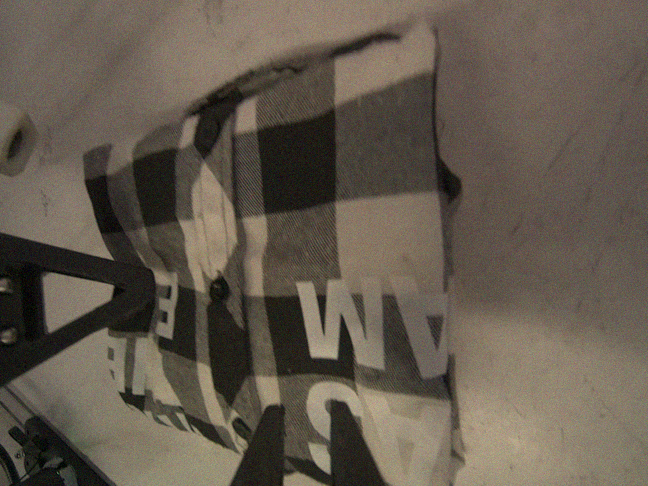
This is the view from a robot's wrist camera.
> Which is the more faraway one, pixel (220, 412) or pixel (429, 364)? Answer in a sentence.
Pixel (220, 412) is the farther one.
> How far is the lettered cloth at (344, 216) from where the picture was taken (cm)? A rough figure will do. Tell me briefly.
Depth: 13 centimetres.
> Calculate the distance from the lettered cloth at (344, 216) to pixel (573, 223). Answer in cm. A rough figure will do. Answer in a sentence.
My estimate is 9 centimetres.
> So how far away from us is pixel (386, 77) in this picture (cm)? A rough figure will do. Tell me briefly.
Close to 12 centimetres.
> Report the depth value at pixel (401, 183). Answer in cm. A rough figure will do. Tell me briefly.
12 centimetres from the camera.
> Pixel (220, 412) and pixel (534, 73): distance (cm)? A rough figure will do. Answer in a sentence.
The distance is about 22 centimetres.
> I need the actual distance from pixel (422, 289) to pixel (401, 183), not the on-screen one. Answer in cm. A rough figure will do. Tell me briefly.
About 4 centimetres, straight-line.
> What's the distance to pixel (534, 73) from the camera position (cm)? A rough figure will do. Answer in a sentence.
Pixel (534, 73) sits about 14 centimetres away.
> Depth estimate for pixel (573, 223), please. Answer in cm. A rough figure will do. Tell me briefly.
Roughly 13 centimetres from the viewpoint.
